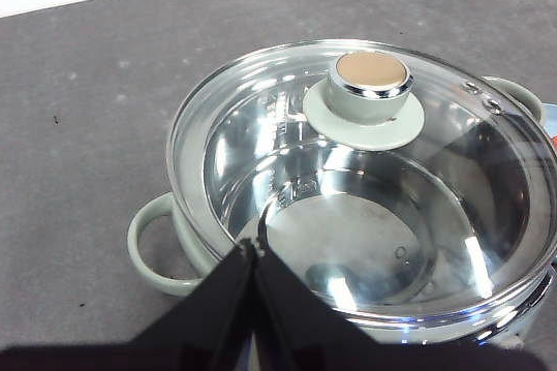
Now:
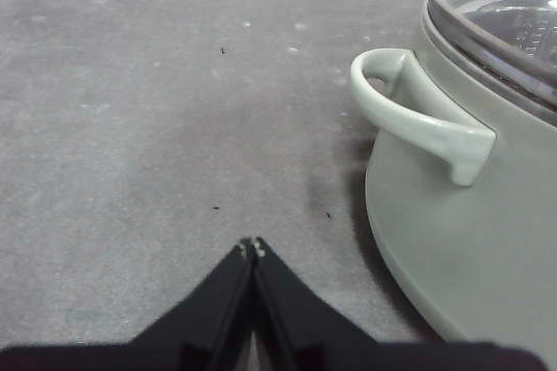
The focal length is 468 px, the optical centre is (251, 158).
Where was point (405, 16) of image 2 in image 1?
[217, 20]
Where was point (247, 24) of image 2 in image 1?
[73, 75]
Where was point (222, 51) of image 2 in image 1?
[56, 120]
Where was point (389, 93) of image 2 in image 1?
[169, 220]
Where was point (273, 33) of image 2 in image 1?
[100, 81]
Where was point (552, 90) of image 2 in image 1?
hidden
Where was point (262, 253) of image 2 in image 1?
on the gripper
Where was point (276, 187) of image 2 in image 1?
[127, 265]
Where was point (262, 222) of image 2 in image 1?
[122, 304]
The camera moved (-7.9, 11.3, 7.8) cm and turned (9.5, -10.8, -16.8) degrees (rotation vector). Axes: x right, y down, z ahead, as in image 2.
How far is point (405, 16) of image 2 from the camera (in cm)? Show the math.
Same point in image 1: (217, 20)
Lens distortion: small
Corrected for the turn = (217, 20) rotated by (-9.5, 10.8, 16.8) degrees = (333, 108)
Parallax in y = 108 - 16 = 92 px
Pixels from centre = 108 - 158 = -50 px
Depth = (focal length · move down - pixels from centre · move ahead) / parallax = (468 · 11.3 - (-50) · 7.8) / 92 = (5288.4 - (-390)) / 92 = 5678.4 / 92 = 61.7 cm
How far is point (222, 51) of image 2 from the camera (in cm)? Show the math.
Same point in image 1: (56, 120)
Lens distortion: small
Corrected for the turn = (56, 120) rotated by (-9.5, 10.8, 16.8) degrees = (160, 158)
Parallax in y = 158 - 51 = 107 px
Pixels from centre = 158 - 158 = 0 px
Depth = (focal length · move down - pixels from centre · move ahead) / parallax = (468 · 11.3 - 0 · 7.8) / 107 = (5288.4 - 0) / 107 = 5288.4 / 107 = 49.4 cm
